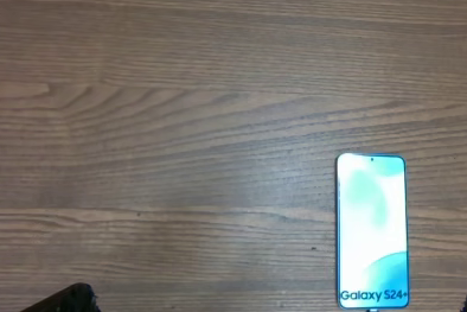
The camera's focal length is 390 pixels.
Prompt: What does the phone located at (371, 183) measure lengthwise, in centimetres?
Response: about 15.8 cm

